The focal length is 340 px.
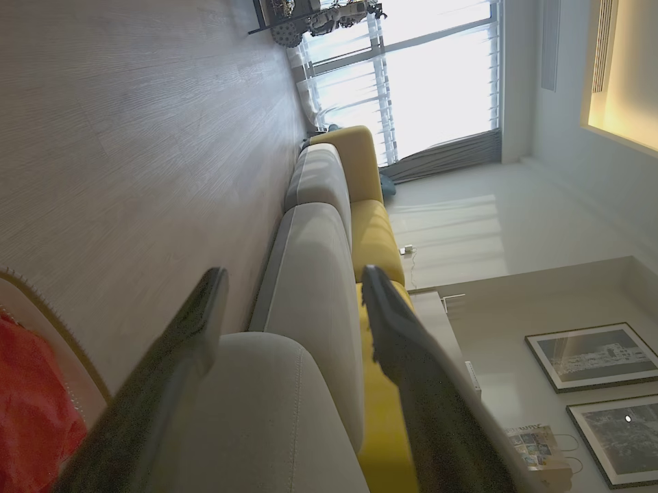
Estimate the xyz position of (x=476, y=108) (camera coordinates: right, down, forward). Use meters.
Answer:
(1.687, -1.595, 3.947)

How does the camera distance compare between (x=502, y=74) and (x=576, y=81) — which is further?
(x=502, y=74)

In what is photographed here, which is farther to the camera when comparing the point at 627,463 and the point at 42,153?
the point at 627,463

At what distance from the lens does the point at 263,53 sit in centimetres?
233.9

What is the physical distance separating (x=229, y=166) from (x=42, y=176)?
0.857 meters

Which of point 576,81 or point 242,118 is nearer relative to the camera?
point 242,118

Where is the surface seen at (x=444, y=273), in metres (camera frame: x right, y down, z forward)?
(0.859, 0.202, 2.609)

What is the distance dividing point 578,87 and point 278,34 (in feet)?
9.267

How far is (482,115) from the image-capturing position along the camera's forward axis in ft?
13.102

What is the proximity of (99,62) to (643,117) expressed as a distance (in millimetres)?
3623

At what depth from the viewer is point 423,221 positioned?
3324mm

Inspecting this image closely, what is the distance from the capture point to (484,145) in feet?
13.547

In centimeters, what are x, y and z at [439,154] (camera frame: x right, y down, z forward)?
(131.9, -111.7, 414.8)

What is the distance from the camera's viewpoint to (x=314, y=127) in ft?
12.158

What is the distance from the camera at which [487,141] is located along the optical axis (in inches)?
161.75

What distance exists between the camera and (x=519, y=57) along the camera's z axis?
3589mm

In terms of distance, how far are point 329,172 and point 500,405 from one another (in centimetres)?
172.1

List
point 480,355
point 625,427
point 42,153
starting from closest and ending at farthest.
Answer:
1. point 42,153
2. point 625,427
3. point 480,355

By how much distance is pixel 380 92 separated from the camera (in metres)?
3.812

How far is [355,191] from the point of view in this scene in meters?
3.183

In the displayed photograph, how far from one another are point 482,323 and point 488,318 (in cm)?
7.6

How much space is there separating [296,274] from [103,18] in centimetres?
95.6

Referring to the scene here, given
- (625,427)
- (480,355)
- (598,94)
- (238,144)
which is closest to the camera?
(238,144)
